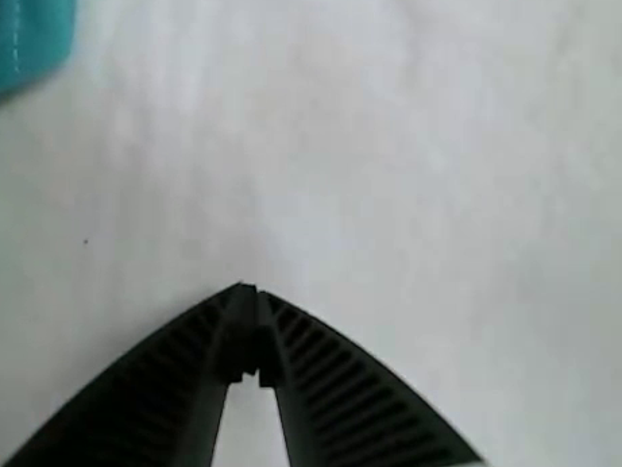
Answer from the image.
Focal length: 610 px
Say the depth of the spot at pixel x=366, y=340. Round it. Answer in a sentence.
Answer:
The spot at pixel x=366, y=340 sits about 13 cm away.
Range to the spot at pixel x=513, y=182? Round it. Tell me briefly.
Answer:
13 cm from the camera.
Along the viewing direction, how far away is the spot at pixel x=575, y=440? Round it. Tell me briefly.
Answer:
Estimated at 13 cm.
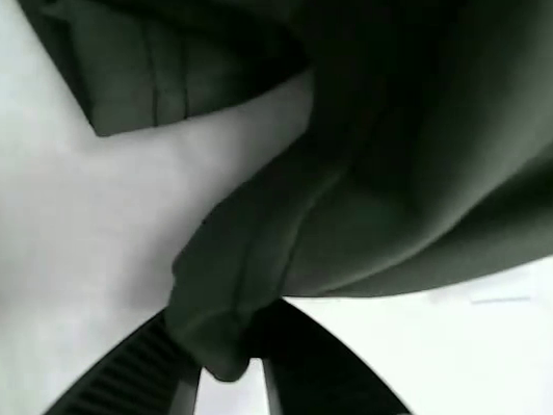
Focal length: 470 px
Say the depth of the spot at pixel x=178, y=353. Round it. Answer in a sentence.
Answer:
The spot at pixel x=178, y=353 sits about 10 cm away.
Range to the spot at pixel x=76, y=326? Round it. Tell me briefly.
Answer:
12 cm from the camera.
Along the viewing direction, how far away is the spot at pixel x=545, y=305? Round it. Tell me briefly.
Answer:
Estimated at 12 cm.
